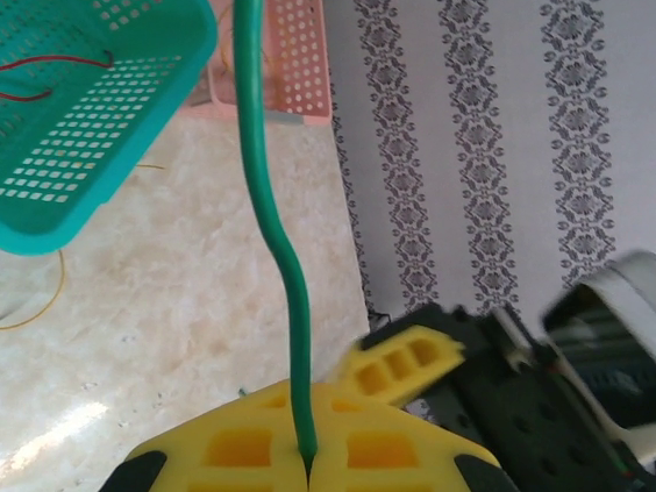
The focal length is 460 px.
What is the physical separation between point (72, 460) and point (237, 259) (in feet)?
0.863

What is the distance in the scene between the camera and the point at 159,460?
2.45 inches

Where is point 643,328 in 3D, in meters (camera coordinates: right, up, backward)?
(0.087, -0.023, -0.130)

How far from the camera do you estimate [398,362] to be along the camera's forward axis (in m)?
0.176

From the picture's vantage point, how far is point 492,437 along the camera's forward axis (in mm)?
192

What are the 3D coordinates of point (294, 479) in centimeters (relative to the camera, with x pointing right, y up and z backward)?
(-0.4, -3.0, -5.9)

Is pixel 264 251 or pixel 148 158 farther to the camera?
pixel 264 251

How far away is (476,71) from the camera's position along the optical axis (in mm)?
679

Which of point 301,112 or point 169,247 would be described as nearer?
point 169,247

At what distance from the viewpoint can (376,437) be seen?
0.073m

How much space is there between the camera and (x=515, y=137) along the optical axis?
681 mm

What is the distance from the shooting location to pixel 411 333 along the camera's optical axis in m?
0.180

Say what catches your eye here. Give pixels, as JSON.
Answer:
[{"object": "thick green cable", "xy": [279, 246]}]

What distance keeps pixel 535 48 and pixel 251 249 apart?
1.554ft

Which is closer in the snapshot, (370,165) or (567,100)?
(567,100)

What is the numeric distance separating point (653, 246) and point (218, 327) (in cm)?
58.7

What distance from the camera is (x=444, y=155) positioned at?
0.742 metres

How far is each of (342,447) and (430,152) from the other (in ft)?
2.389
